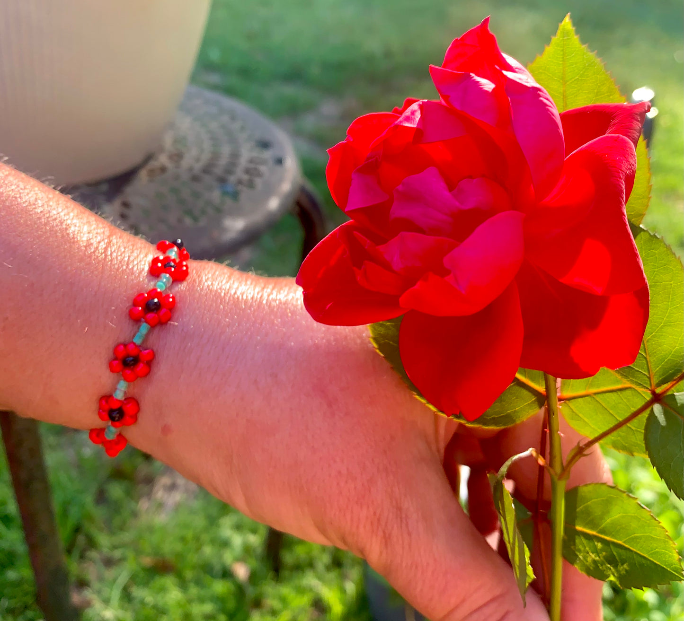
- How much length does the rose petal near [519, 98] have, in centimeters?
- 3.5cm.
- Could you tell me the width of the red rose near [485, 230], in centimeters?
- 7.3cm.
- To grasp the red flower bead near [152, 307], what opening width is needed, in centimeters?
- 1.3cm.
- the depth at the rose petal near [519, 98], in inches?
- 8.3in.
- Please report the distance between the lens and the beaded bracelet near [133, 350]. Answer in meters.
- 0.282m.
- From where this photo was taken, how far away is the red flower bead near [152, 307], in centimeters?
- 28.5cm.
